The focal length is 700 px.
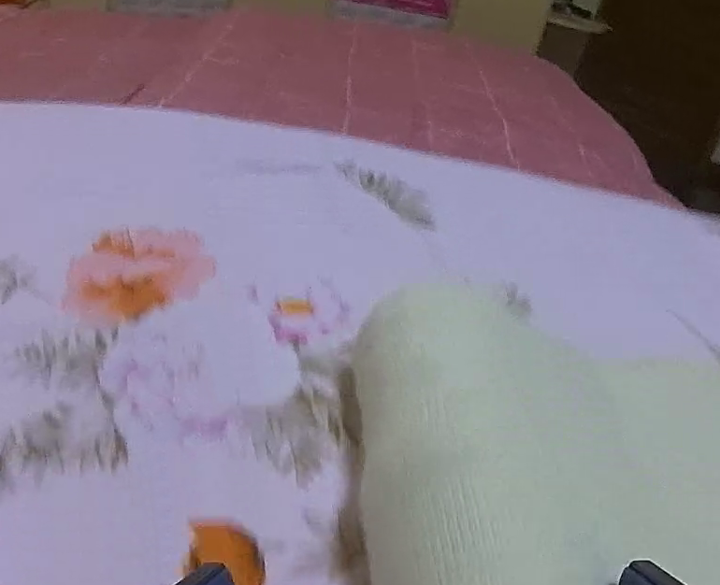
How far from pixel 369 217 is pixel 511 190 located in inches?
4.01

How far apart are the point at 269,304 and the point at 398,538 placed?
133 millimetres

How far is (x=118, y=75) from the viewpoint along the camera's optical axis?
1276 mm

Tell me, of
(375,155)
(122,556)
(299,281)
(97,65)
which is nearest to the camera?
(122,556)

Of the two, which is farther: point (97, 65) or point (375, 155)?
point (97, 65)

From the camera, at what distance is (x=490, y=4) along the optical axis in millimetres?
2281

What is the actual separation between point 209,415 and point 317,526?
4.9 centimetres

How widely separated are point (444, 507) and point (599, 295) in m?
0.200

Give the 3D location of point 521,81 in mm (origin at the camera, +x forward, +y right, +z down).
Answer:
(1608, 374, -519)

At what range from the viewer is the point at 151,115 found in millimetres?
372

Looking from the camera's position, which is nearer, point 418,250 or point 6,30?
point 418,250

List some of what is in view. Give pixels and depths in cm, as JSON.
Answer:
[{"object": "pale cream folded garment", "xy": [523, 471], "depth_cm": 14.1}]

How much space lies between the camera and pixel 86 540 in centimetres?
16.3

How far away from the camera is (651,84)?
2908 mm

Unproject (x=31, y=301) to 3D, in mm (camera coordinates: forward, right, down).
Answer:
(232, -118, -1)

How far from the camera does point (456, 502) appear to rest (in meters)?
0.134

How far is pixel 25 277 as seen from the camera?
0.242 metres

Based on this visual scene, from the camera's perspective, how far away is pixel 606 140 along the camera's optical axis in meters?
1.386
